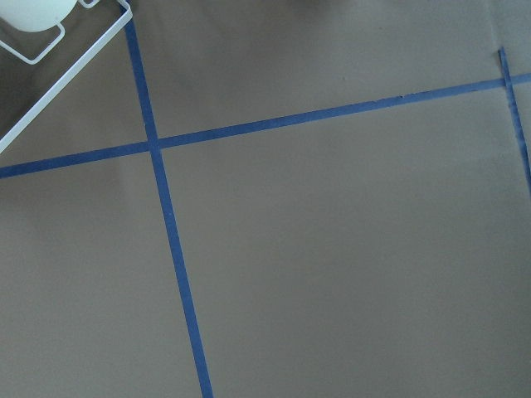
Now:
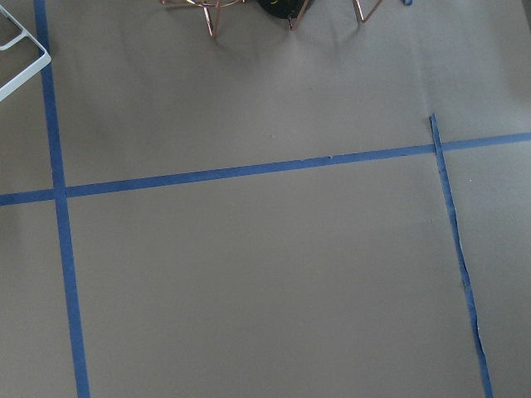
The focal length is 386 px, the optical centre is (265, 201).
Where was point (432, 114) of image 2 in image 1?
[501, 48]
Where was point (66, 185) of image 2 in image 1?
[159, 137]
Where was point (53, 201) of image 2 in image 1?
[148, 153]
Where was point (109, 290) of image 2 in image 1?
[206, 233]
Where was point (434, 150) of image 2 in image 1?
[504, 84]
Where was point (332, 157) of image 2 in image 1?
[404, 96]
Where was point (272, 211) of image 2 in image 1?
[350, 153]
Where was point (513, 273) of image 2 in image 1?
out of view
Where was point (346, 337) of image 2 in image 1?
[425, 269]
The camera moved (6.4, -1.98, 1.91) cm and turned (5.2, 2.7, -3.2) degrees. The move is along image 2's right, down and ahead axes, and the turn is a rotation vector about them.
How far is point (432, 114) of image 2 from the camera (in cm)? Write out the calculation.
Match in image 1: (501, 48)
Lens distortion: small
With the camera's turn undone = (501, 48) rotated by (-5.2, -2.7, 3.2) degrees = (477, 103)
Shift in x = 477 − 432 = 45 px
Pixels from centre = 477 − 265 = 212 px
Depth = (focal length × move right − pixels from centre × move ahead) / shift = (386 × 6.4 − 212 × 1.91) / 45 = (2470.4 − 404.92) / 45 = 2065.48 / 45 = 45.9 cm
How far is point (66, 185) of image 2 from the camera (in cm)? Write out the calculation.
Match in image 1: (159, 137)
Lens distortion: small
With the camera's turn undone = (159, 137) rotated by (-5.2, -2.7, 3.2) degrees = (143, 166)
Shift in x = 143 − 66 = 77 px
Pixels from centre = 143 − 265 = -122 px
Depth = (focal length × move right − pixels from centre × move ahead) / shift = (386 × 6.4 − (-122) × 1.91) / 77 = (2470.4 − (-233.02)) / 77 = 2703.42 / 77 = 35.1 cm
